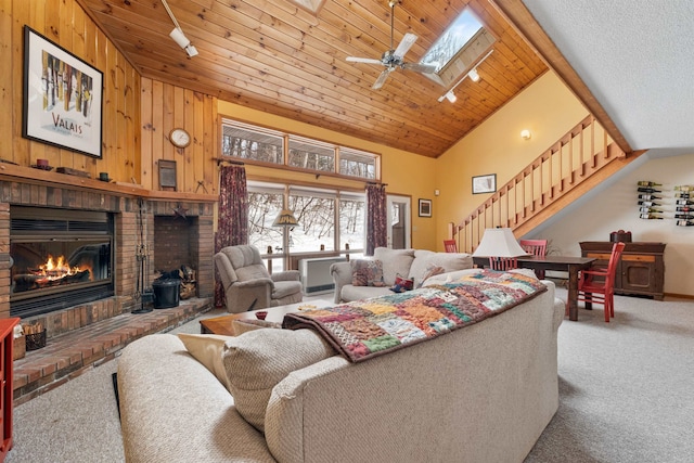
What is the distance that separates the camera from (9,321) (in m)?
1.78

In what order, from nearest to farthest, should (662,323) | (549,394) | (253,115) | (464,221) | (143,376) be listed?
(143,376)
(549,394)
(662,323)
(253,115)
(464,221)

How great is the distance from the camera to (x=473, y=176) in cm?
795

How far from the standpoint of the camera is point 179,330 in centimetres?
370

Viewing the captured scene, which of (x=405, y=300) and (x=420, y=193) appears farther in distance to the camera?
(x=420, y=193)

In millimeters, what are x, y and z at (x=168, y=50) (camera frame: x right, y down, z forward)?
(-2190, -2223, 4031)

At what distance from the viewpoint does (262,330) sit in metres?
0.84

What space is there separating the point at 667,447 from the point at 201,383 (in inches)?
94.1

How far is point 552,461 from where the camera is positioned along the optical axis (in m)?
1.64

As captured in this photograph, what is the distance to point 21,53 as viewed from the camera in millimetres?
2574

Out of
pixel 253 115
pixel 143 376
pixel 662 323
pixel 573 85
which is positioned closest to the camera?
pixel 143 376

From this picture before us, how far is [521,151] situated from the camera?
725 cm

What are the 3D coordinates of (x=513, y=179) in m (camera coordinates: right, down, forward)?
(3.21, -1.00, 6.34)

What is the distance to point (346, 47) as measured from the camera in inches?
188

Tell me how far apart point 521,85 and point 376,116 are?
11.1 feet

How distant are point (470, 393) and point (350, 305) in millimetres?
534

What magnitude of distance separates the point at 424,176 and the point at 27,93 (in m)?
7.22

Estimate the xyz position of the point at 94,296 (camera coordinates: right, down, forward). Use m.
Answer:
(-2.61, 0.67, 3.40)

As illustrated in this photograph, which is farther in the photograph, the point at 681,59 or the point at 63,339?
the point at 63,339

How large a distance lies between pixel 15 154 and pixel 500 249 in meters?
3.76

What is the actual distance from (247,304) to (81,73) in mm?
2892

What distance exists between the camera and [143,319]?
3473 millimetres

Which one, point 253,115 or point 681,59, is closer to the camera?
point 681,59
